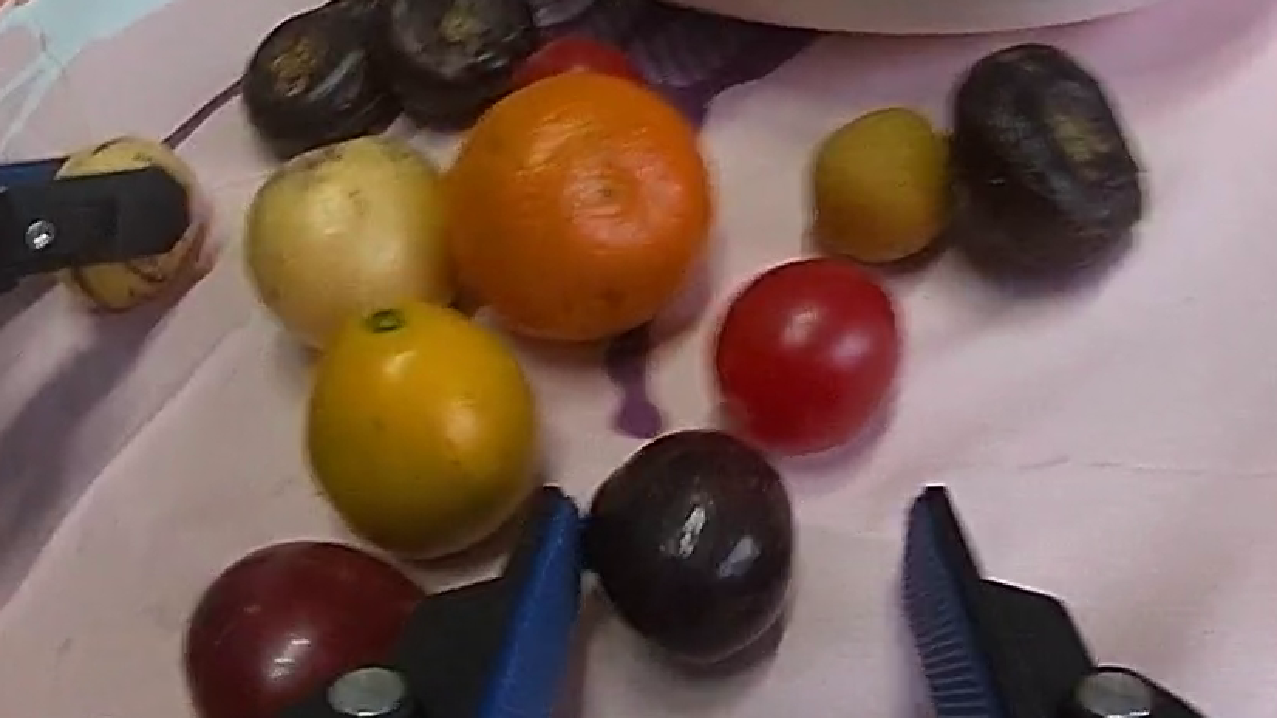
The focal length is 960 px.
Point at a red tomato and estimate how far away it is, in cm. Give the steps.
Location: (807, 356)
Edges: (795, 260), (822, 457)
Size in the image = √((822 − 795)² + (457 − 260)²) = 199 px
True size ≈ 3.0 cm
Distance from the camera = focal length × true size ÷ size in the image = 960 × 3.0 ÷ 199 = 14.5 cm
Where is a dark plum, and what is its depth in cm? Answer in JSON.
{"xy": [696, 550], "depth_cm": 11.1}
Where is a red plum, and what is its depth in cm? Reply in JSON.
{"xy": [294, 635], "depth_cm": 9.9}
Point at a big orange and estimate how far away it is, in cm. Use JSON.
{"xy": [580, 209], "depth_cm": 14.5}
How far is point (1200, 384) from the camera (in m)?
0.15
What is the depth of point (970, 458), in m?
0.14
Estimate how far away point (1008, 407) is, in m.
0.15
